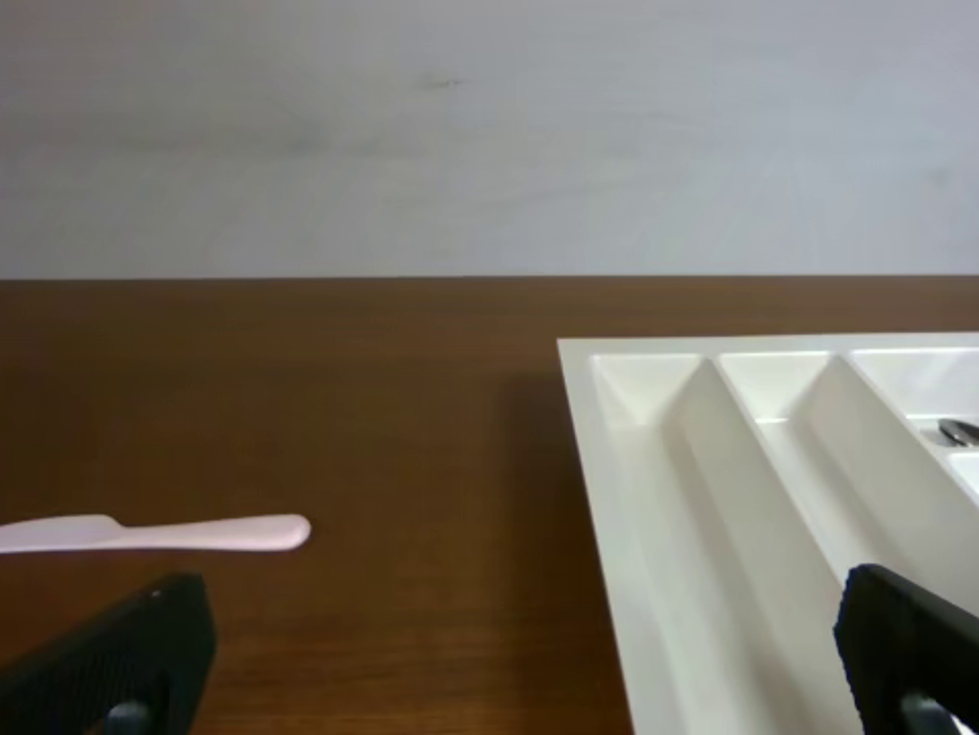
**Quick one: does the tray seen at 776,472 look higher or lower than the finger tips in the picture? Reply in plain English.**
In the picture, the tray seen at 776,472 appears higher than the finger tips.

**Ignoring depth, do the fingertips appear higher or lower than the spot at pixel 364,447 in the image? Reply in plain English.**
In the image, the fingertips appear lower than the spot at pixel 364,447.

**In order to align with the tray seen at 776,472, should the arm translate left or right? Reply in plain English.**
Pretty sure it's right.

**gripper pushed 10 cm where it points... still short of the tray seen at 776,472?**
Yes

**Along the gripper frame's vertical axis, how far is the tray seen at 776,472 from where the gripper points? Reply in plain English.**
Move the gripper 11.1 cm down.

